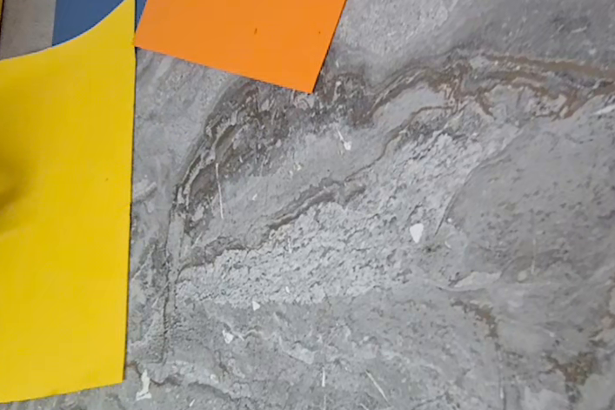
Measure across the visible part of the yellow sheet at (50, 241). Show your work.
True size ≈ 21.1 cm
Edges: (50, 48), (50, 395)
Size in pixels = 395 - 48 = 347 px
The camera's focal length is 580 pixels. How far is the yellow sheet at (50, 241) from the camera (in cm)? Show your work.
Distance from the camera = focal length × true size / size in pixels = 580 × 21.1 / 347 = 35.3 cm
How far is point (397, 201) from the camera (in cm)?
20.5
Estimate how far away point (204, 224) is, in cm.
27.1
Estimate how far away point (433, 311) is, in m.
0.19
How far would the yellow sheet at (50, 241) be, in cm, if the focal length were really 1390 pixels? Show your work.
Distance from the camera = focal length × true size / size in pixels = 1390 × 21.1 / 347 = 84.5 cm
